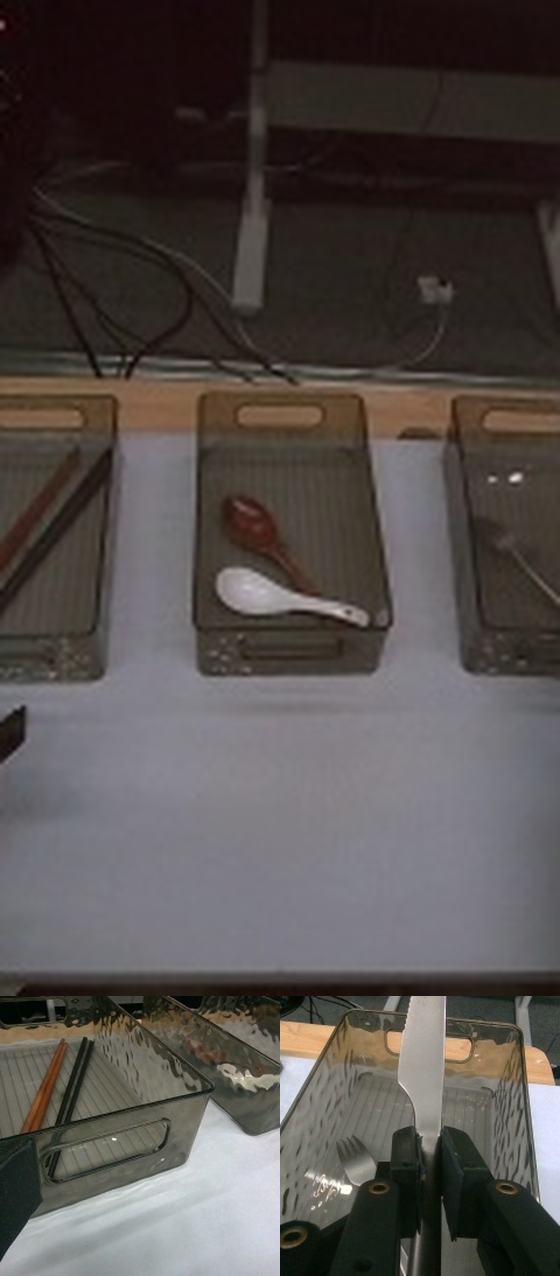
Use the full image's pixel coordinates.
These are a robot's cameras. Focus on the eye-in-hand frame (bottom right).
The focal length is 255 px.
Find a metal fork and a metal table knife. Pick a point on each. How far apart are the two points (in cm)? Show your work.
Metal fork: pixel (356, 1161), depth ≈ 21.9 cm
Metal table knife: pixel (424, 1072), depth ≈ 9.7 cm
Offset in the image plane ≈ 6.7 cm
Depth offset = 21.9 - 9.7 = 12.2 cm
Total distance = √(offset in the image plane² + depth offset²) = √(6.7² + 12.2²) = 13.9 cm
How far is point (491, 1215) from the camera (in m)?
0.066
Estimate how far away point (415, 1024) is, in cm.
9.6
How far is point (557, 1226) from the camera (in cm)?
5.6
